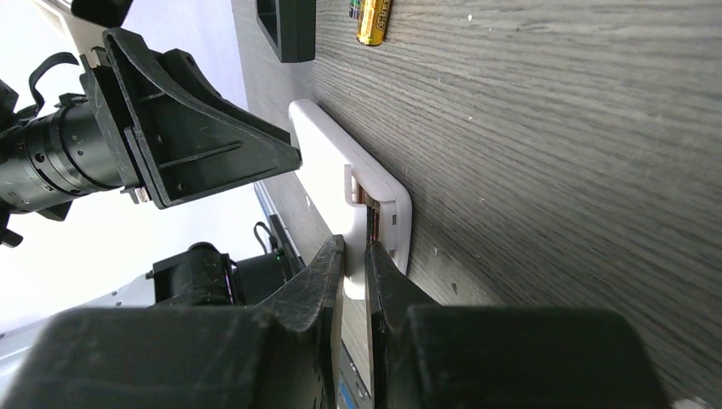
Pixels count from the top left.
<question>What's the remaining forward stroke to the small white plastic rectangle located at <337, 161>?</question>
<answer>0.041 m</answer>
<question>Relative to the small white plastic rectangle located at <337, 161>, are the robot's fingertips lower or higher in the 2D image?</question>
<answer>Lower</answer>
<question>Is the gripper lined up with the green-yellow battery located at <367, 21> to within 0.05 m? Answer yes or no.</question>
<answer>No</answer>
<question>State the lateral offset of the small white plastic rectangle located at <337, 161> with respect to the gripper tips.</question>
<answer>Left 0.009 m</answer>
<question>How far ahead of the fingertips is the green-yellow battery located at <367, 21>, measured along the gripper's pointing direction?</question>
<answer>0.051 m</answer>
